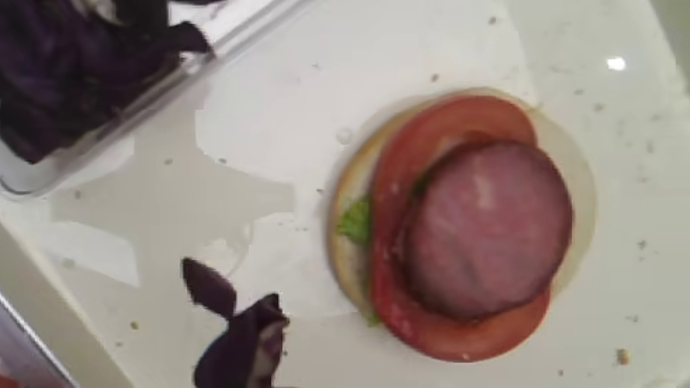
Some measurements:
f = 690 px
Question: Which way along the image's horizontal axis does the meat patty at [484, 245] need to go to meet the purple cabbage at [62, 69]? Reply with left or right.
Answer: Left

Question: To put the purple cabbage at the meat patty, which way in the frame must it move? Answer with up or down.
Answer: Down

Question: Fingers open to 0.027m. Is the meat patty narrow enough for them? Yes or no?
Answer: No

